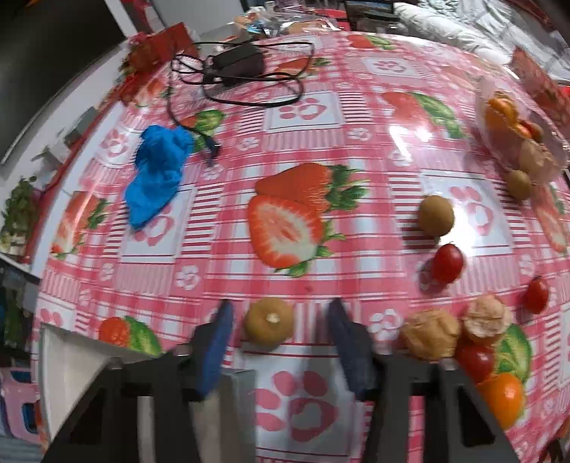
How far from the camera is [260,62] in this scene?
0.257m

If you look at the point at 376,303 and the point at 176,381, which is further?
the point at 376,303

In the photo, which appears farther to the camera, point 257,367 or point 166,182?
point 166,182

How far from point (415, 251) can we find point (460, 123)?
0.168m

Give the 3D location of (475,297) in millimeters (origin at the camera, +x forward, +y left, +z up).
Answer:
(106, -119, -39)

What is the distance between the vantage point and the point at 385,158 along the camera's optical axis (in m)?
0.165

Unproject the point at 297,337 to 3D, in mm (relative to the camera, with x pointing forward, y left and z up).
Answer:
(119, -7, -58)

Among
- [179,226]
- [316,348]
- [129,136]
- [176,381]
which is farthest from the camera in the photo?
[129,136]

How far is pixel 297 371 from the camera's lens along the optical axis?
0.110 metres

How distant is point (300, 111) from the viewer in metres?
0.211

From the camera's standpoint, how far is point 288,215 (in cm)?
15.6

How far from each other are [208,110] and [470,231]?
0.968 ft

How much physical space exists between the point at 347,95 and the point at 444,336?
0.234 meters

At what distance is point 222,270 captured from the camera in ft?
0.481

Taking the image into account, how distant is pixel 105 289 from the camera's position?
0.523 feet

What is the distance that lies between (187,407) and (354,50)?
0.438 metres

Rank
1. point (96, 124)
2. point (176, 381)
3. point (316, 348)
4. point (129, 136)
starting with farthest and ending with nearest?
1. point (96, 124)
2. point (129, 136)
3. point (316, 348)
4. point (176, 381)

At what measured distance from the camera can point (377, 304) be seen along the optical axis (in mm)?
118

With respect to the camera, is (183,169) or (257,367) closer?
(257,367)

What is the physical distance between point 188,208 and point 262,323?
118 mm

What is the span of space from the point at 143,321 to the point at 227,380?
9.8cm

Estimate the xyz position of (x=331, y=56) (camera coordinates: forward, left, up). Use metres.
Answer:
(0.277, -0.072, 0.266)

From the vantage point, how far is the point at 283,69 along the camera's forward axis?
27.7 centimetres
